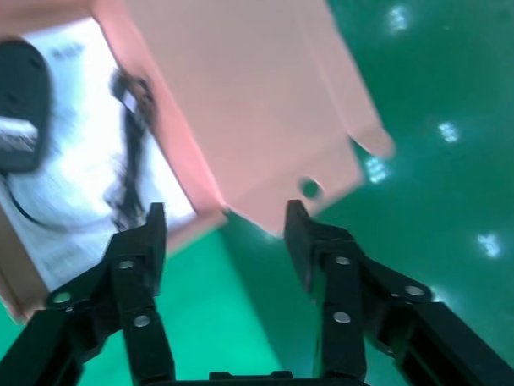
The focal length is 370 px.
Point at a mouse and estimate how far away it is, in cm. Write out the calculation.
Location: (11, 101)
Opposite edges: (4, 174), (17, 39)
Size in pixels = sqrt((17 - 4)**2 + (174 - 39)**2) = 136 px
Real size ~ 11.8 cm
Depth = focal length * real size / size in pixels = 370 * 11.8 / 136 = 32.1 cm
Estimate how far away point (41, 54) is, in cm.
31.9
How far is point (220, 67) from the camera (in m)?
0.351
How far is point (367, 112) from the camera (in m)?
0.432
